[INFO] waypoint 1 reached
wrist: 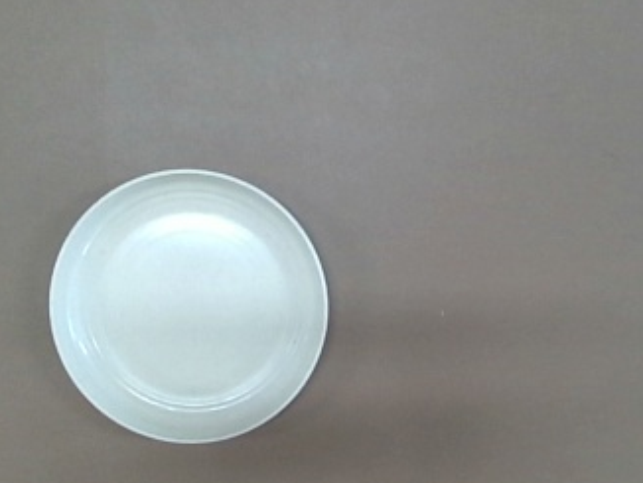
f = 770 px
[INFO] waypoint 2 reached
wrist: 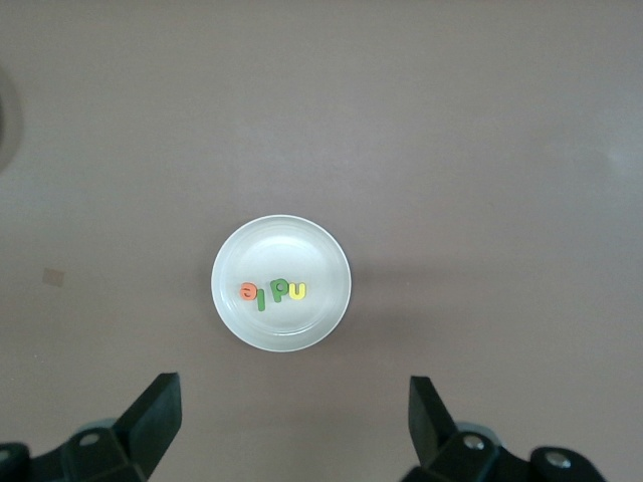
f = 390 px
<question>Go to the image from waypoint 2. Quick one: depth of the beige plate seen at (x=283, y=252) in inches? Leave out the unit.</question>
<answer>22</answer>
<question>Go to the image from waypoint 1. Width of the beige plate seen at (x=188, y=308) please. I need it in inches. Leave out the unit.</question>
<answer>8</answer>
